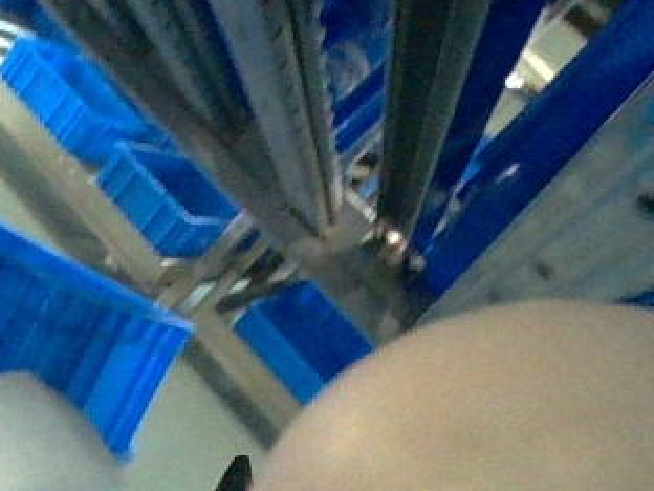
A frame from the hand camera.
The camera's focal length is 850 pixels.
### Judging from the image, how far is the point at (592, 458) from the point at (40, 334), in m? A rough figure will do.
~0.60 meters

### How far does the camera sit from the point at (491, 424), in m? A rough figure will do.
About 0.07 meters.

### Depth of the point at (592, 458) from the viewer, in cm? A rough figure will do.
It's roughly 7 centimeters from the lens.

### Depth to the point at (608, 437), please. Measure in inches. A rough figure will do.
Maybe 3 inches.

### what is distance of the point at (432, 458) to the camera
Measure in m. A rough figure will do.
It's roughly 0.07 meters from the lens.

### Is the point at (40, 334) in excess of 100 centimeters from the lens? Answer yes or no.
No

